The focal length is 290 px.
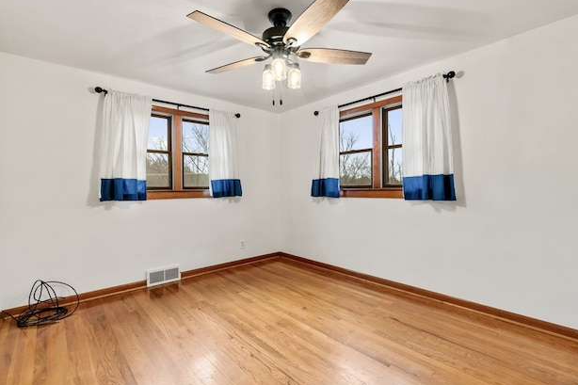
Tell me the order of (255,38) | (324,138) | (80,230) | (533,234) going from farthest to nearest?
(324,138)
(80,230)
(533,234)
(255,38)

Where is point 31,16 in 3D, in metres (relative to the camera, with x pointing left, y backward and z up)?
(1.95, -2.14, 1.33)

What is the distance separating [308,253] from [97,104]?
3422 mm

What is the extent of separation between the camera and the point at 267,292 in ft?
11.0

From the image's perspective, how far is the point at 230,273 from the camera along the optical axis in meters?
4.09

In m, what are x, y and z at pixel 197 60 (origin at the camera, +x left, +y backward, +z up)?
(0.94, -2.92, 1.35)

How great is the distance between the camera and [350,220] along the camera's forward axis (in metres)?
3.93

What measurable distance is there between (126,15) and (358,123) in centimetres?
286

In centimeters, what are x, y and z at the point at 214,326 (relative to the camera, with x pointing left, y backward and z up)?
(66, -253, -118)

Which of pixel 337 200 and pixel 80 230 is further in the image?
pixel 337 200

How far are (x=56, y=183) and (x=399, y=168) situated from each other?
3822 mm

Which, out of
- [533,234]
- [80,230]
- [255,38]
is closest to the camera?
[255,38]

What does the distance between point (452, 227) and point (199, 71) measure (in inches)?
125

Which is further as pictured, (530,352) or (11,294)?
(11,294)

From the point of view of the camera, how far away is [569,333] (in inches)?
91.3

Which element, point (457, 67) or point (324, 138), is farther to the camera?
point (324, 138)

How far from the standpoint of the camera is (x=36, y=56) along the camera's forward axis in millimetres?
2792

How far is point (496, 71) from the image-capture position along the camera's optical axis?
8.77 ft

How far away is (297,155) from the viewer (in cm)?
471

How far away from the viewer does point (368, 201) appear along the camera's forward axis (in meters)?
3.73

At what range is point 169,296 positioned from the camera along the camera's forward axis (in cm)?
322

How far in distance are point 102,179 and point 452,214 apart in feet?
12.3

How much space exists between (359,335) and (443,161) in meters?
1.86
